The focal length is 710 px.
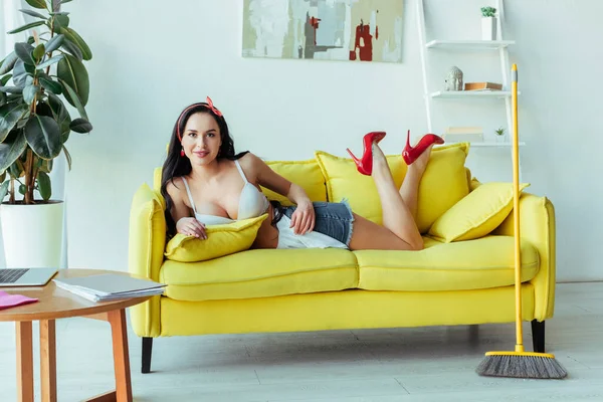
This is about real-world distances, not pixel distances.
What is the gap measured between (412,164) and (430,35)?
1.21 m

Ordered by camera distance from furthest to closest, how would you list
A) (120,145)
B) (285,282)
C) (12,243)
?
(120,145) > (12,243) > (285,282)

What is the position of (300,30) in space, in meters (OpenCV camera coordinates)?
(0.00, -0.94, 3.95)

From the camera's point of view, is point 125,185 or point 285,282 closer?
point 285,282

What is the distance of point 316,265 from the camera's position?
262 centimetres

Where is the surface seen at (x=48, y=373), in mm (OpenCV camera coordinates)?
(-742, 506, 2088)

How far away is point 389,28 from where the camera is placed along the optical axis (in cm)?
405

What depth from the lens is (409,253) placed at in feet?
9.05

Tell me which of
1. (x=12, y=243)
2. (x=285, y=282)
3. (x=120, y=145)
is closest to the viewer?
(x=285, y=282)

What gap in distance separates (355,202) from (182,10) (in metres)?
1.49

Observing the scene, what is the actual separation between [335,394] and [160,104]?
2068mm

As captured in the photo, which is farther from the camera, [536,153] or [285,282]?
[536,153]

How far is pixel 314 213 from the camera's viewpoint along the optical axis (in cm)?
297

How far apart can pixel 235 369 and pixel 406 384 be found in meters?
0.64

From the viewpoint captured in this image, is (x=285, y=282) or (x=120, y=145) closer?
(x=285, y=282)

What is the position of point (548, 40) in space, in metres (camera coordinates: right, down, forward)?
(1.48, -0.96, 4.26)

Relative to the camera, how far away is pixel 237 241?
8.72ft

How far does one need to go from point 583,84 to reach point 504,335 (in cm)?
193

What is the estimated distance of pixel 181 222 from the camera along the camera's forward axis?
2672mm

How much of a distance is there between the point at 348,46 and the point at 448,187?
1166 millimetres

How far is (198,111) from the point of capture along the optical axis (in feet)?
9.53

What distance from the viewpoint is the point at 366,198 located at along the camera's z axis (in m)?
3.22

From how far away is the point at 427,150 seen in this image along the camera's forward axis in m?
3.27
